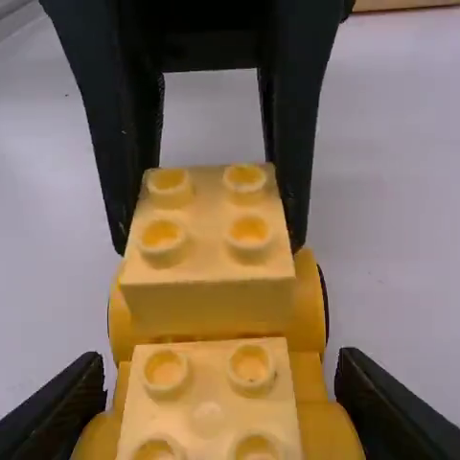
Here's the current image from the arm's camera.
What distance is the yellow block at <206, 400> from the robot's fingertips?
=> 24 millimeters
